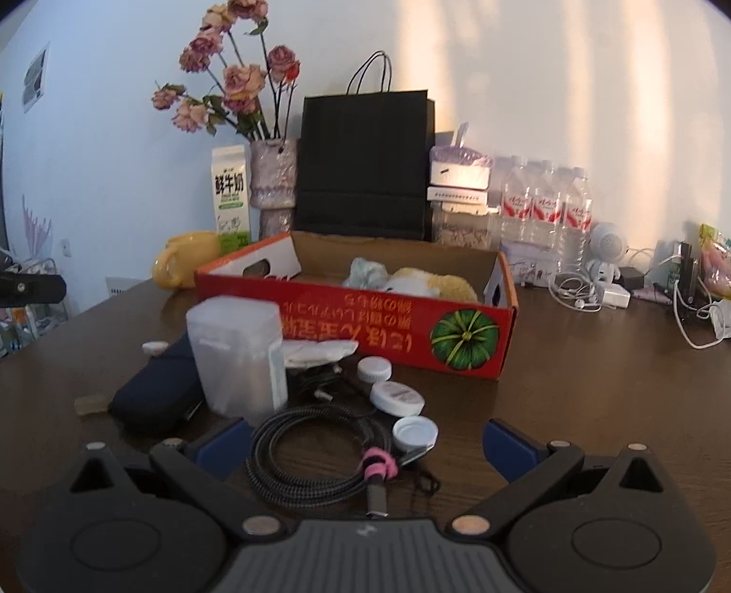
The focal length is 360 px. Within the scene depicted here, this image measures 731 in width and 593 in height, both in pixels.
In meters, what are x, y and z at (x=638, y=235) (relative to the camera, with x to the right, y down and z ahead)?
(0.586, -0.153, 0.599)

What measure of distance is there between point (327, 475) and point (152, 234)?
1.111 meters

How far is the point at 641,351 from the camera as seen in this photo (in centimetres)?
36.4

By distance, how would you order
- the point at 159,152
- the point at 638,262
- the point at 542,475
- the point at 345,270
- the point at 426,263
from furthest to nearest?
the point at 159,152, the point at 638,262, the point at 345,270, the point at 426,263, the point at 542,475

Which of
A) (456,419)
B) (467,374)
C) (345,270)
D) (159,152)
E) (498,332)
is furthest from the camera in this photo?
(159,152)

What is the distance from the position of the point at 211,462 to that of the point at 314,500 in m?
0.107

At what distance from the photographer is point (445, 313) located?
0.977 feet

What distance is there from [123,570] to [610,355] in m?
0.464

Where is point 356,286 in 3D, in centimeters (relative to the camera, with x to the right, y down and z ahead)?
(-1.1, -1.1, 42.4)

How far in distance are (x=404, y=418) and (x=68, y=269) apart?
6.009ft

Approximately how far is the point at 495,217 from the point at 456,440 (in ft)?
1.575

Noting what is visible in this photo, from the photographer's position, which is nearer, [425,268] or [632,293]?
[425,268]

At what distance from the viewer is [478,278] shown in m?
0.505

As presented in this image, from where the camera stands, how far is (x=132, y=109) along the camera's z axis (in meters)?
0.889

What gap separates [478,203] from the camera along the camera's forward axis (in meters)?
0.554

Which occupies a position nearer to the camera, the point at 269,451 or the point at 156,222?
the point at 269,451

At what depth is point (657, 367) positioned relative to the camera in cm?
32.6

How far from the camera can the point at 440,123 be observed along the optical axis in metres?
0.672

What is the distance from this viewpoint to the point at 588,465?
72 millimetres

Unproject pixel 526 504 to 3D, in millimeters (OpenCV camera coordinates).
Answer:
(32, 41, 57)

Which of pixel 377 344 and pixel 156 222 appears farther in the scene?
pixel 156 222

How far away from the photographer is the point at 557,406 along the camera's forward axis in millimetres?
270

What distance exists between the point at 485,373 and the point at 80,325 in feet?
1.791
